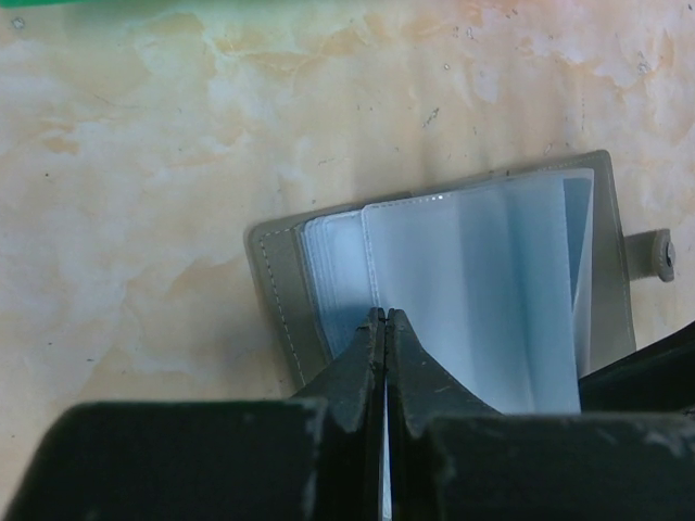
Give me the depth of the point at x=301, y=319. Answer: 14.8 cm
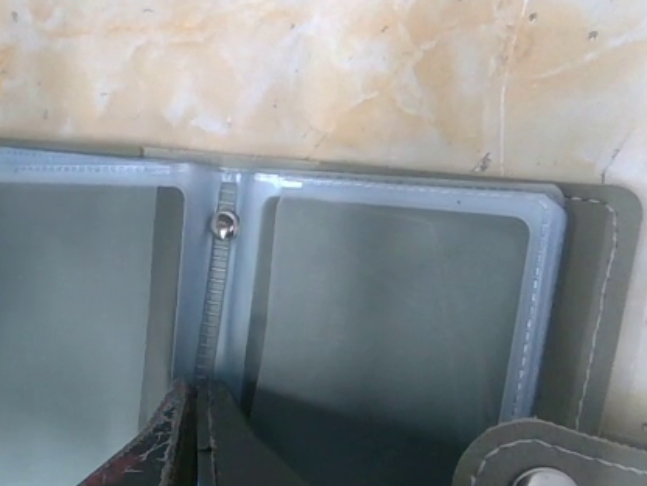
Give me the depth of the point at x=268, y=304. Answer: 14.1 cm
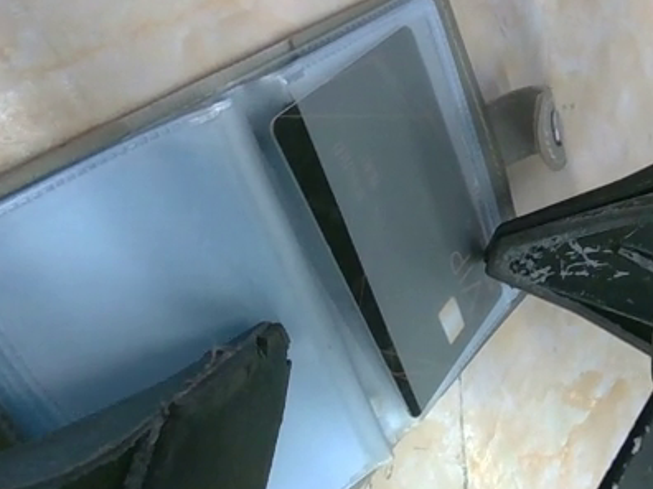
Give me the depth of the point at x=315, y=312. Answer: 16.6 cm
